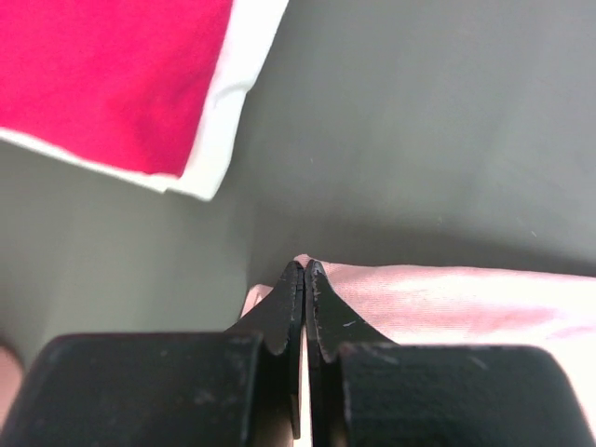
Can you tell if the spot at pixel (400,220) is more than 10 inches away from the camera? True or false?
false
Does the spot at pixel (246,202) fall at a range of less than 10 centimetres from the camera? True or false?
false
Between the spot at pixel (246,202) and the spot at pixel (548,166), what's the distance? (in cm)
roughly 18.4 centimetres
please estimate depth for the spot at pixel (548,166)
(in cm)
roughly 22.0 centimetres
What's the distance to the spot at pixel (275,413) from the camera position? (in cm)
roughly 5.5 centimetres
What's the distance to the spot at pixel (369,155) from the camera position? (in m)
roughly 0.203 metres
